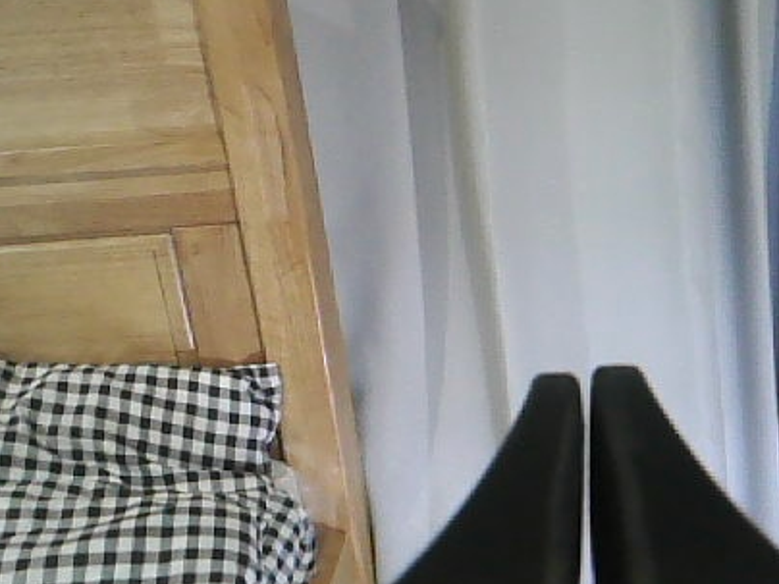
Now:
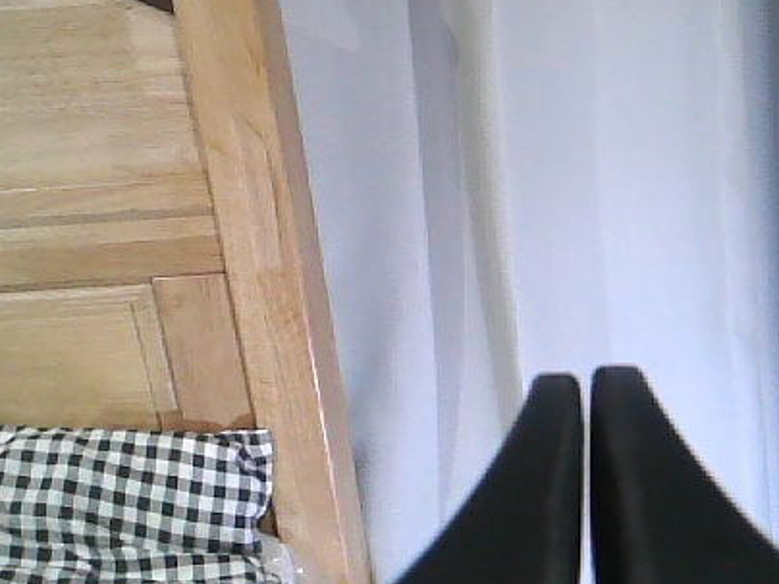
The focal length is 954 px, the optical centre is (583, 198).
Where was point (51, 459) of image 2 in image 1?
[83, 389]
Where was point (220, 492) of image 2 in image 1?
[234, 418]
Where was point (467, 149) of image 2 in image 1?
[451, 115]
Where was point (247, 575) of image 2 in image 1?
[260, 488]
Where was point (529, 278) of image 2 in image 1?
[507, 229]
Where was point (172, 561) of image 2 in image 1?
[193, 477]
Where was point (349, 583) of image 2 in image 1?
[348, 503]
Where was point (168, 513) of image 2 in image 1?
[188, 436]
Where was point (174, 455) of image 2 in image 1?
[192, 386]
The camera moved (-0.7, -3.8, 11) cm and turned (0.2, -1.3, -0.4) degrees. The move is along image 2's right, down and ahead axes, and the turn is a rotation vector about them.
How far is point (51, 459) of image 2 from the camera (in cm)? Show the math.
Match in image 1: (83, 389)
Lens distortion: small
Without the rotation = (83, 389) rotated by (-0.2, 1.3, 0.4) degrees = (109, 387)
Shift in y = 387 − 459 = -72 px
Pixels from centre = 387 − 198 = 189 px
Depth = (focal length × move down − pixels from centre × move ahead) / shift = (954 × (-3.8) − 189 × 11) / (-72) = (-3625.2 − 2079) / (-72) = -5704.2 / (-72) = 79.2 cm
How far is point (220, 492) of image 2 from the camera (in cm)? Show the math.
Match in image 1: (234, 418)
Lens distortion: small
Without the rotation = (234, 418) rotated by (-0.2, 1.3, 0.4) degrees = (257, 417)
Shift in y = 417 − 492 = -75 px
Pixels from centre = 417 − 198 = 219 px
Depth = (focal length × move down − pixels from centre × move ahead) / shift = (954 × (-3.8) − 219 × 11) / (-75) = (-3625.2 − 2409) / (-75) = -6034.2 / (-75) = 80.5 cm
